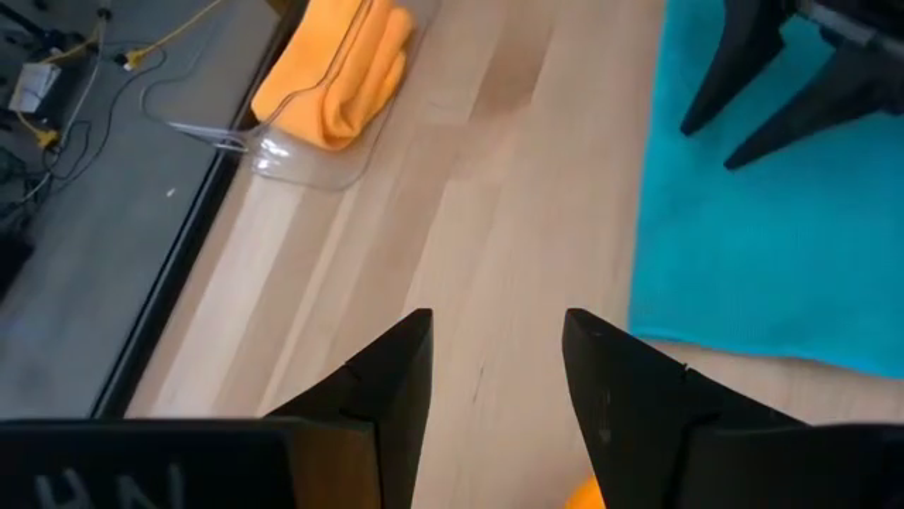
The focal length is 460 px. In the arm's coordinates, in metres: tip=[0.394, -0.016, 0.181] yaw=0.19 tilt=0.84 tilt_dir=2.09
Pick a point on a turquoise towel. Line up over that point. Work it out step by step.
Turquoise towel: at (770, 260)
Spot straight below the gripper: (583, 416)
Offset right in the image ≈ 0.114 m
Offset up in the image ≈ 0.079 m
Image right, in the arm's axes = (cos(yaw), sin(yaw)) = (cos(0.19), sin(0.19)) = (0.982, 0.189)
Image up, in the arm's axes = (-sin(yaw), cos(yaw)) = (-0.189, 0.982)
Move = offset right × image right + offset up × image up = 0.114 × (0.982, 0.189) + 0.079 × (-0.189, 0.982) = (0.097, 0.099) m
Goal = tip + move = (0.394, -0.016) + (0.097, 0.099) = (0.491, 0.083) m
Distance to move = √(0.097² + 0.099²) = 0.139 m
Lined up already (within 0.02 m)? 0.139 ≥ 0.02, so no
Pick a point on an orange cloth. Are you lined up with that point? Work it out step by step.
Orange cloth: at (341, 62)
Spot straight below the gripper: (583, 416)
Offset right in the image ≈ -0.167 m
Offset up in the image ≈ 0.293 m
Image right, in the arm's axes = (cos(yaw), sin(yaw)) = (cos(0.19), sin(0.19)) = (0.982, 0.189)
Image up, in the arm's axes = (-sin(yaw), cos(yaw)) = (-0.189, 0.982)
Move = offset right × image right + offset up × image up = -0.167 × (0.982, 0.189) + 0.293 × (-0.189, 0.982) = (-0.219, 0.256) m
Goal = tip + move = (0.394, -0.016) + (-0.219, 0.256) = (0.175, 0.240) m
Distance to move = √((-0.219)² + 0.256²) = 0.337 m
Lined up (within 0.02 m)? 0.337 ≥ 0.02, so no
